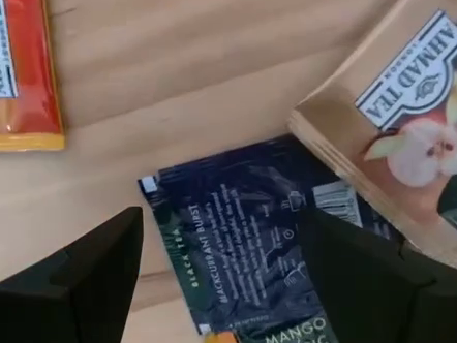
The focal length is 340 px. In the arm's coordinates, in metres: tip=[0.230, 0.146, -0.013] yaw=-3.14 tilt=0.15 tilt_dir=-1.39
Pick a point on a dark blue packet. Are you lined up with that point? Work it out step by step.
Dark blue packet: at (256, 245)
Where the gripper would land: (223, 223)
Offset right in the picture ≈ 0.011 m
Offset up in the picture ≈ -0.007 m
Picture right, in the arm's axes = (cos(yaw), sin(yaw)) = (cos(-3.14), sin(-3.14)) = (-1.000, -0.002)
Picture up, in the arm's axes = (-sin(yaw), cos(yaw)) = (0.002, -1.000)
Move = offset right · picture right + offset up · picture up = 0.011 · (-1.000, -0.002) + (-0.007) · (0.002, -1.000) = (-0.011, 0.007) m
New position = tip + move = (0.230, 0.146) + (-0.011, 0.007) = (0.219, 0.153) m
Length of the move = √((-0.011)² + 0.007²) = 0.013 m
Lined up (within 0.02 m)? 0.013 < 0.02, so yes
